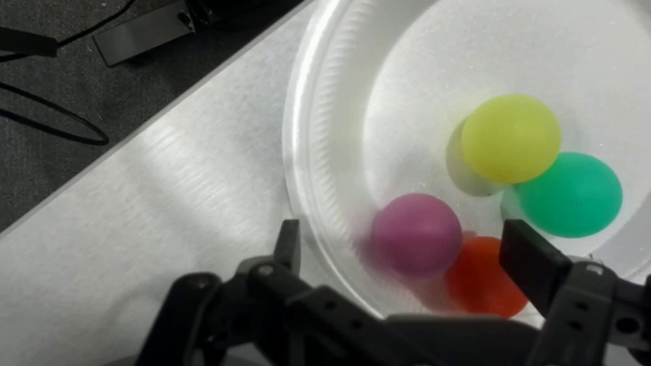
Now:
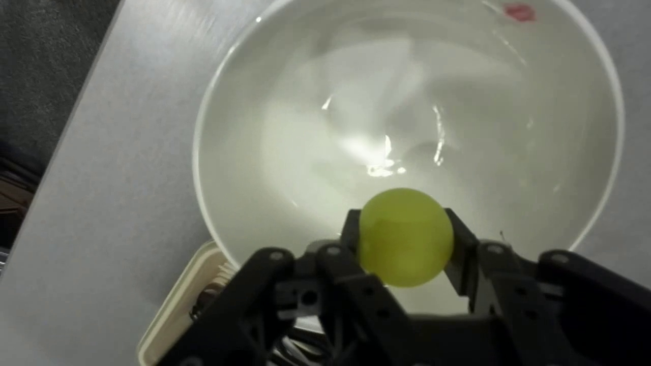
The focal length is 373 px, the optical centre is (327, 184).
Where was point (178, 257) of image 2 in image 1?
out of view
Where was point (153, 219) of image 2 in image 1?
out of view
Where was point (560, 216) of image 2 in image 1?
out of view
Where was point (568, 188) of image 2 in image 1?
out of view
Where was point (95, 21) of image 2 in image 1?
[28, 118]
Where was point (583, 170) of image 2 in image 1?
out of view
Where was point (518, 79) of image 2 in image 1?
out of view
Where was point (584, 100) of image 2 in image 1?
out of view
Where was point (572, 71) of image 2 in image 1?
out of view
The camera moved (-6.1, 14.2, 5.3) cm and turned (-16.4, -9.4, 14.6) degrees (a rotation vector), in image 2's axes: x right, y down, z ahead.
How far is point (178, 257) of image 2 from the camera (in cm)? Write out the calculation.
Same point in image 1: out of view, so can't triangulate
Depth by eye ≈ 28.0 cm
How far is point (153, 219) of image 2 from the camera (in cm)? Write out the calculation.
Same point in image 1: out of view, so can't triangulate
Depth by eye ≈ 26.3 cm
